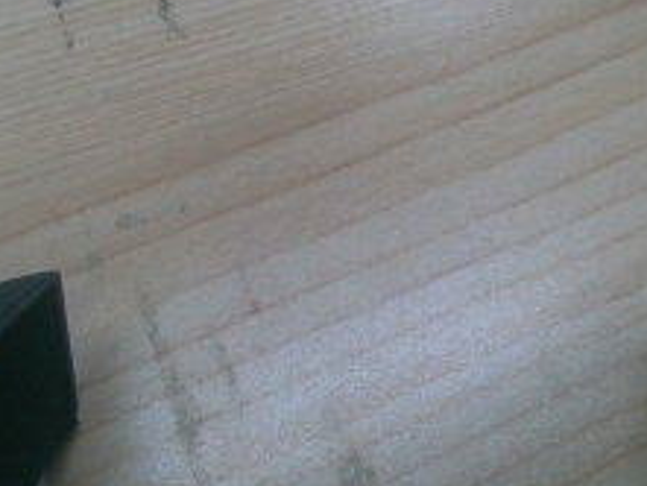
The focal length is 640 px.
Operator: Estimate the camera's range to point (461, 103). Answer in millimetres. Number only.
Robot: 143
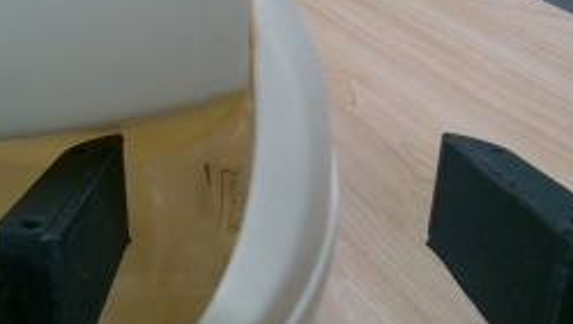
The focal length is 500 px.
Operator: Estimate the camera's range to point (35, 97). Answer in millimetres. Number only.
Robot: 65
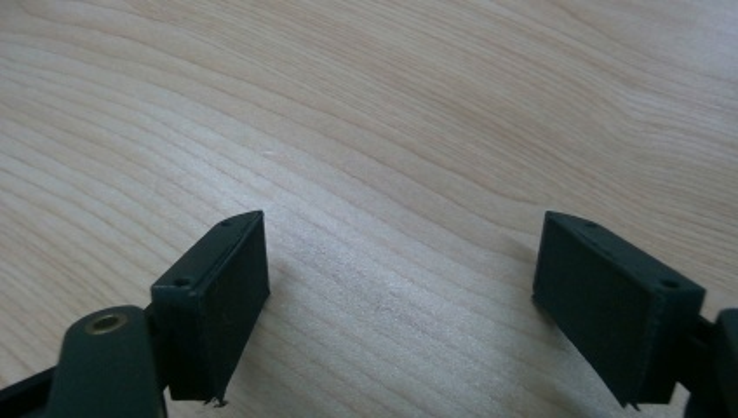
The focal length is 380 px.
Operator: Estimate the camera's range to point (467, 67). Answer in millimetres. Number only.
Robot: 141
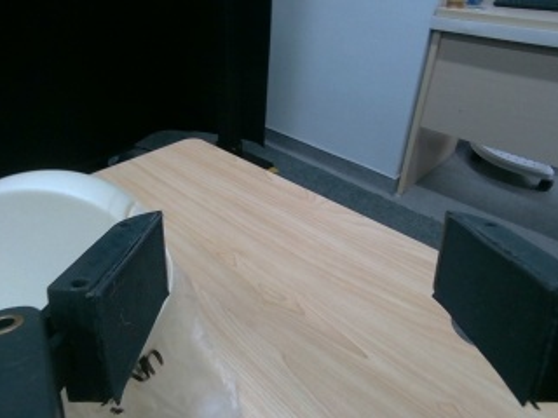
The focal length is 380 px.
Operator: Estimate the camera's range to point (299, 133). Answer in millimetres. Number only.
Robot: 1903
